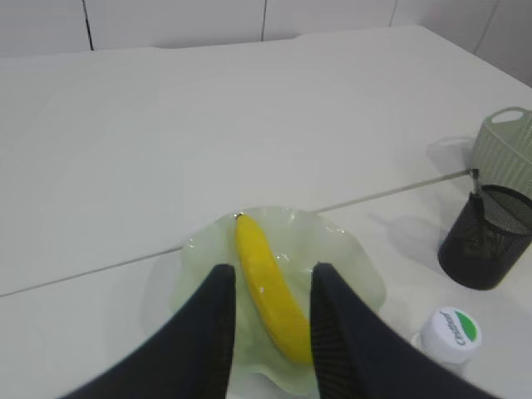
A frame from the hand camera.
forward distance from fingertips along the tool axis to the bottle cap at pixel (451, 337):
4.0 inches
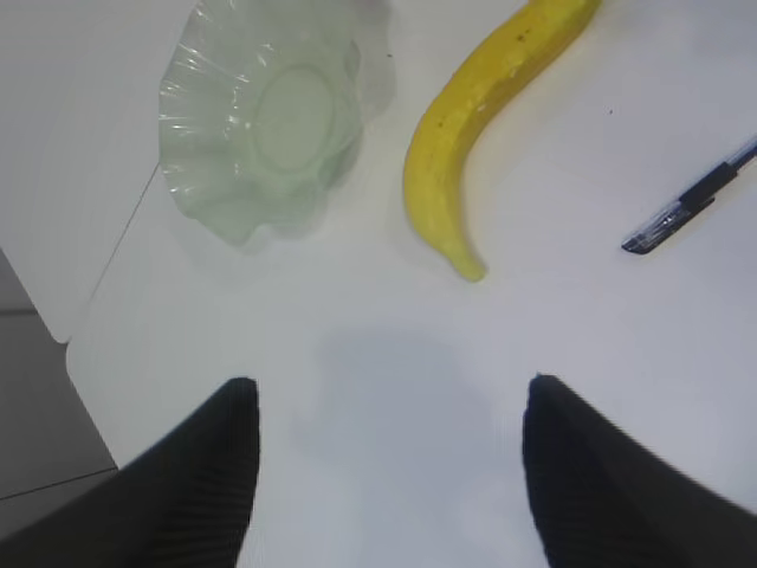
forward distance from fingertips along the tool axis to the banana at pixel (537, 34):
10.9 inches
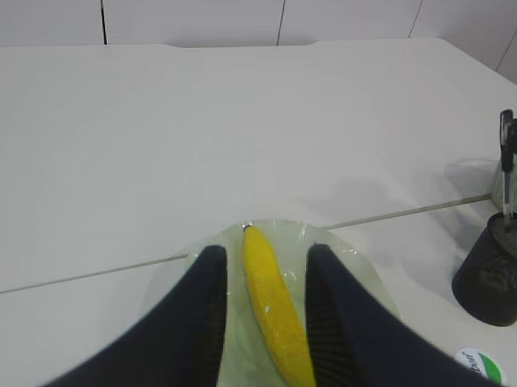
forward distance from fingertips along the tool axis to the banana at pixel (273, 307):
9.9 inches
